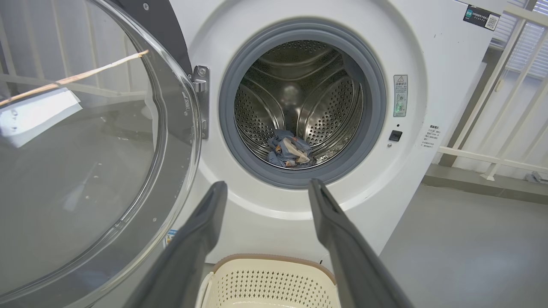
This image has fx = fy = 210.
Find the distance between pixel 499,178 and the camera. ~1.289 m.
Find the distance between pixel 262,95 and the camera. ~0.731 m.
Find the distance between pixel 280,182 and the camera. ~0.484 m.
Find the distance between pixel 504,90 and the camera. ~1.111 m.
